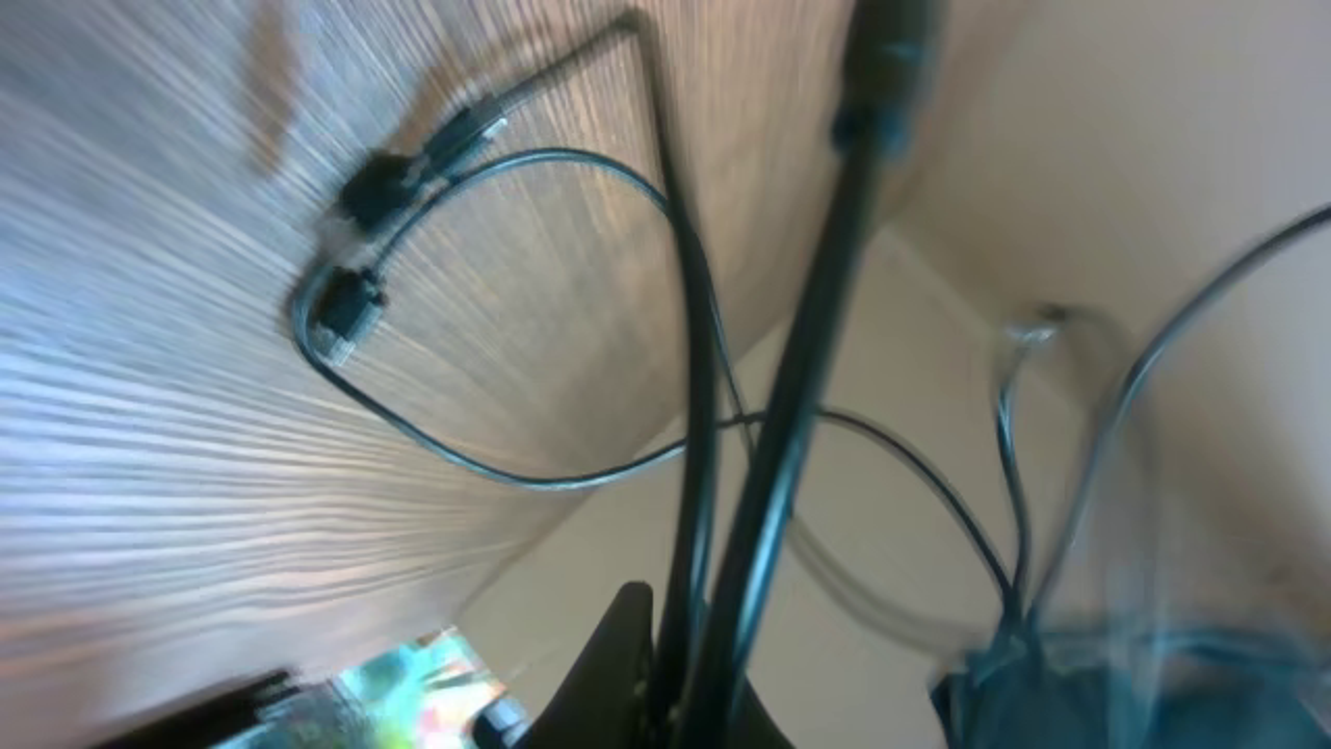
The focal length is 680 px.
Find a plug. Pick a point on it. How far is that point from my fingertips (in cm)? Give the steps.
Where the fingertips would meet: pixel (660, 615), depth ≈ 9.5 cm
Plug: pixel (348, 311), depth ≈ 19.8 cm
Forward = object depth - fingertip depth = 19.8 - 9.5 = 10.3 cm
Right of the fingertips ≈ -9.3 cm
Down from the fingertips ≈ -5.3 cm
Total distance = √(forward² + right² + down²) = √(10.3² + (-9.3)² + (-5.3)²) = 14.9 cm
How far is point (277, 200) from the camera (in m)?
0.153
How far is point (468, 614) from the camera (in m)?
0.849
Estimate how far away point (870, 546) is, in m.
0.827
